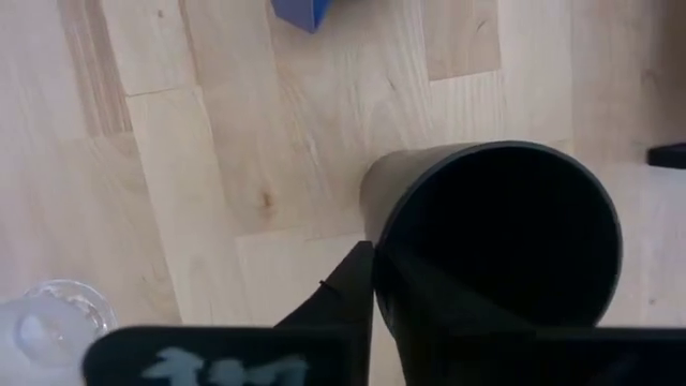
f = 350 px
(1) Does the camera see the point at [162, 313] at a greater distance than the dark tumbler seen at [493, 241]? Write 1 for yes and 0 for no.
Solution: 1
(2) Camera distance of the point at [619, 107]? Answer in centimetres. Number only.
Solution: 22.7
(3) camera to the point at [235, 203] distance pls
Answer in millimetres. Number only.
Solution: 223
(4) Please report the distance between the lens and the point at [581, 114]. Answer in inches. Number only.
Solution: 8.9
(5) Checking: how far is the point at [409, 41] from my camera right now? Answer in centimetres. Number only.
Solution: 21.2
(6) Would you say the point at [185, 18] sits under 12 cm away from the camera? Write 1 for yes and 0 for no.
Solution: 0
